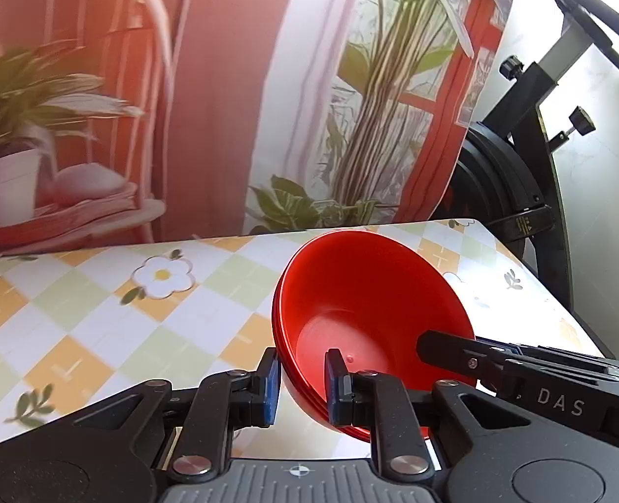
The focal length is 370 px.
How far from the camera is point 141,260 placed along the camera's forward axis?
1.070ft

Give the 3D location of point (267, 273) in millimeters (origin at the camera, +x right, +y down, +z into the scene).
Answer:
(-40, 21, 352)

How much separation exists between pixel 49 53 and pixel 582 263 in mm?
1141

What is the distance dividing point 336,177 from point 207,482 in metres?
0.531

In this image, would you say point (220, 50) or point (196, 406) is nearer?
point (196, 406)

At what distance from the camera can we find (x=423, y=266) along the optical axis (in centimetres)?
19.8

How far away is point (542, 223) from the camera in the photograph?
611mm

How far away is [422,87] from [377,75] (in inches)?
3.49

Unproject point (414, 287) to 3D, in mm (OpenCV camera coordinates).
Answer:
(60, 20, 201)

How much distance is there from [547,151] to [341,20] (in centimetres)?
47.3

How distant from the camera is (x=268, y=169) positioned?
489 millimetres

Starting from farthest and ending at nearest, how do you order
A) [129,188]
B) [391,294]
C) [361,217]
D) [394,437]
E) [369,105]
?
[361,217]
[369,105]
[129,188]
[391,294]
[394,437]

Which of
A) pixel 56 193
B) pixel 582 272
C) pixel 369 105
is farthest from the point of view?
pixel 582 272

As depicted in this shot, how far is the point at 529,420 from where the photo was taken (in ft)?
0.219

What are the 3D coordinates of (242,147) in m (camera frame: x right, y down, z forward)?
(-0.084, -0.133, 0.447)

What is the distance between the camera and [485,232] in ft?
1.709

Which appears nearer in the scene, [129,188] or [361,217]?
[129,188]

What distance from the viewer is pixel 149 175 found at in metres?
0.410

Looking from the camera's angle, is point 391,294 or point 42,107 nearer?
point 391,294

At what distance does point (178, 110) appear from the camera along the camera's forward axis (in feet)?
1.202

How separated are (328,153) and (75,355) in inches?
16.35

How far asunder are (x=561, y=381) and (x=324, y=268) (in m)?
0.127

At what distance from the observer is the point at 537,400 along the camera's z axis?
118 millimetres
